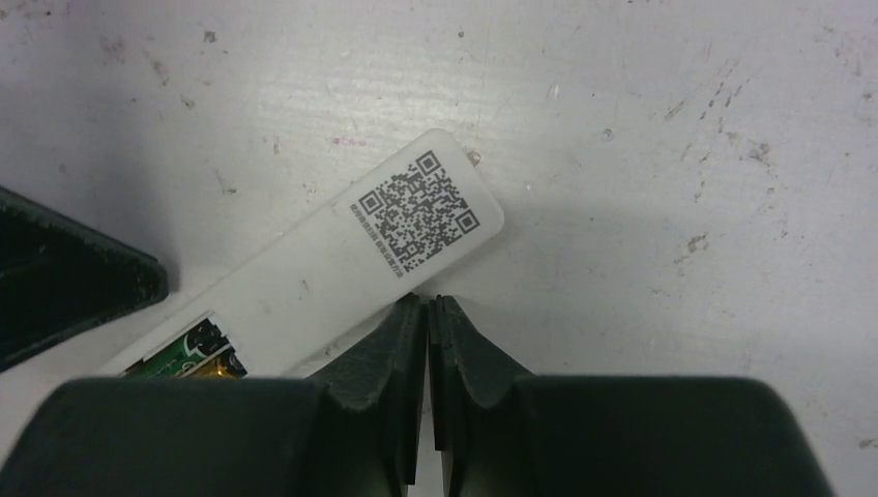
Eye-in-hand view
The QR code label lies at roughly 12.8 centimetres from the camera.
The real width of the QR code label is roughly 2.8 centimetres.
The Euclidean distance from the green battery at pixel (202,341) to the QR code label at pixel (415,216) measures 7.5 centimetres.
